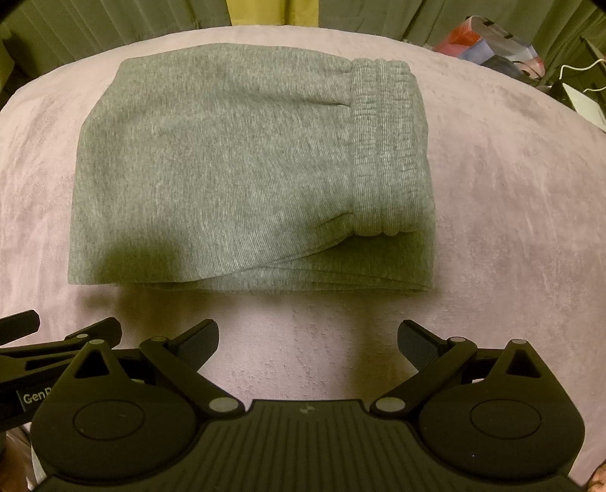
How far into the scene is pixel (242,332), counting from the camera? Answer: about 21 centimeters
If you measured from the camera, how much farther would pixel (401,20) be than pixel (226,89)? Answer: about 45 centimeters
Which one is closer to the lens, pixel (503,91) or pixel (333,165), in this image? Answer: pixel (333,165)
